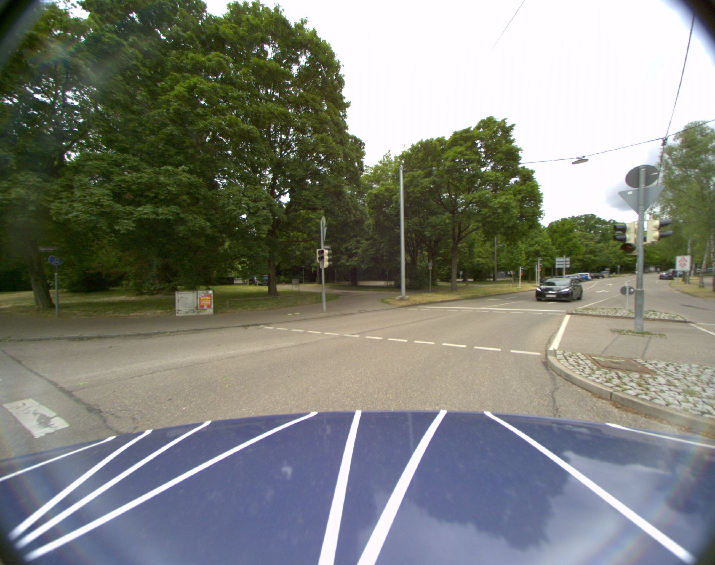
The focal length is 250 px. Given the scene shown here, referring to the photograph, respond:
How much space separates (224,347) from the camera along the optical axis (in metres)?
6.78

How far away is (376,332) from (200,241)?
7938mm

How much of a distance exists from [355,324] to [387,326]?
130cm

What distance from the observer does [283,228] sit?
20394 mm

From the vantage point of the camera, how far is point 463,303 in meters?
18.4

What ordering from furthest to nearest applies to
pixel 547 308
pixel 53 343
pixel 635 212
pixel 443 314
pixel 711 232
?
1. pixel 711 232
2. pixel 547 308
3. pixel 443 314
4. pixel 53 343
5. pixel 635 212

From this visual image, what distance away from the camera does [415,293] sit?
26337 millimetres

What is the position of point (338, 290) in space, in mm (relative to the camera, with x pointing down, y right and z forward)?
(555, -2399, 29503)

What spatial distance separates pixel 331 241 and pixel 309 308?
7.49 meters

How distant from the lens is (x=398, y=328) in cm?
968

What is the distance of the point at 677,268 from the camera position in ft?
112

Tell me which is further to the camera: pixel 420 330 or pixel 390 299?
pixel 390 299

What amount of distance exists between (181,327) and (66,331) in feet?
12.3

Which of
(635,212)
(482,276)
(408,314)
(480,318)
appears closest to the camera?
(635,212)

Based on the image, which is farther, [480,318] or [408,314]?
[408,314]

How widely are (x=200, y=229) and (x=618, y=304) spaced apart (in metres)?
23.7

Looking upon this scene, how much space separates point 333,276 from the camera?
53846mm

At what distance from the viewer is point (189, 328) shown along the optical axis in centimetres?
916

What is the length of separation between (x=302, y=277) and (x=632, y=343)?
42.3 meters

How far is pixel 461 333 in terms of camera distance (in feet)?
27.7

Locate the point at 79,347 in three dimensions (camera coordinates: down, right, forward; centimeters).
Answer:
(179, -809, 727)

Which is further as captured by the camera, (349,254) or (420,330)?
(349,254)

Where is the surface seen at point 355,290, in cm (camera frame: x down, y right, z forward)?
(62, -33, 2787)
